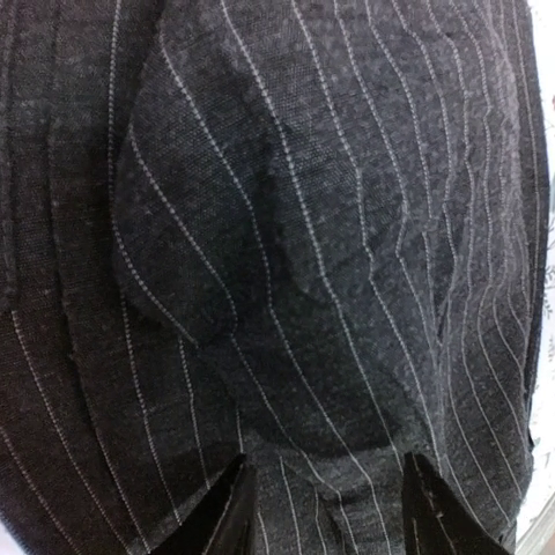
Q1. lateral offset of the cloth at [254, 220] from the gripper fingers, in millimeters? Format: JSON Use signs: + is right.
A1. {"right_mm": -15}

Q2. How much farther forward along the gripper's pointing direction is the cloth at [254, 220] than the fingertips, in millimeters? Format: JSON
A2. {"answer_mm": 9}

Q3. Operator here: in the gripper camera, should I jog up or down to aim at the cloth at [254, 220]? Format: JSON
A3. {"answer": "up"}

